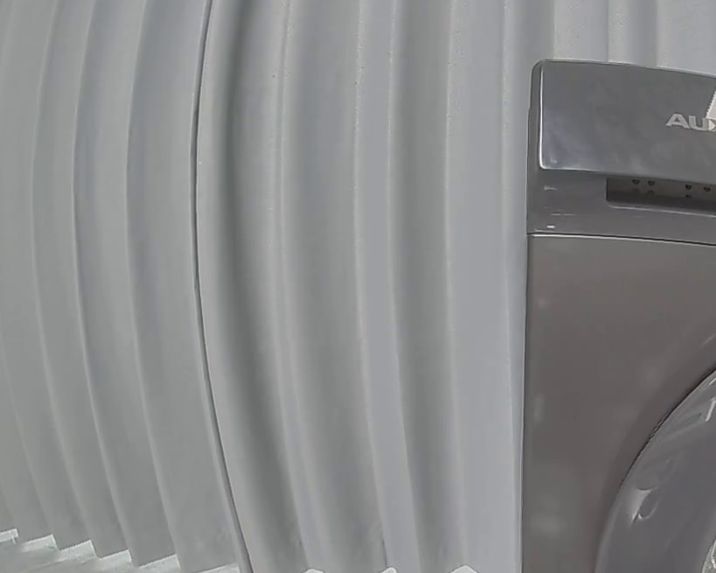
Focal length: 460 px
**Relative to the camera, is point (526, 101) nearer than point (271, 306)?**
yes

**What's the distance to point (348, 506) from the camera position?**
0.930 m

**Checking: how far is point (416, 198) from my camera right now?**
0.873 m

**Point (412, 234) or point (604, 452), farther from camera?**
point (412, 234)

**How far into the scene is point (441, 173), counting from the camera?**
0.886 m

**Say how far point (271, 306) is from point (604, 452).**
0.787 m

